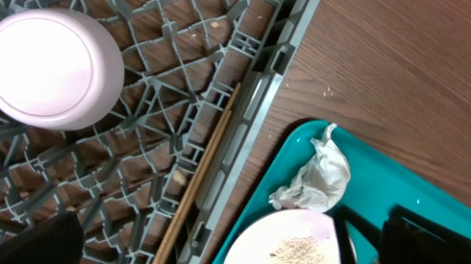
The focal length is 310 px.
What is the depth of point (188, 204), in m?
0.375
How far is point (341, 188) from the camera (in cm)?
38.5
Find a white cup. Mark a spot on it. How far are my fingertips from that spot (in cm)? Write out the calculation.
Where the fingertips would meet: pixel (229, 229), depth ≈ 9.5 cm
White cup: pixel (51, 59), depth ≈ 25.8 cm
Forward = object depth - fingertip depth = 25.8 - 9.5 = 16.3 cm
Right of the fingertips ≈ -15.0 cm
Down from the fingertips ≈ -8.4 cm
Straight-line distance = √(forward² + right² + down²) = √(16.3² + (-15.0)² + (-8.4)²) = 23.7 cm
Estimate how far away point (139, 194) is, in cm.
37.2
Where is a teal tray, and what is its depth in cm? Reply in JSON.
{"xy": [384, 185], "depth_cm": 43.8}
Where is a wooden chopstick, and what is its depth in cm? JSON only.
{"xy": [189, 195], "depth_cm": 37.5}
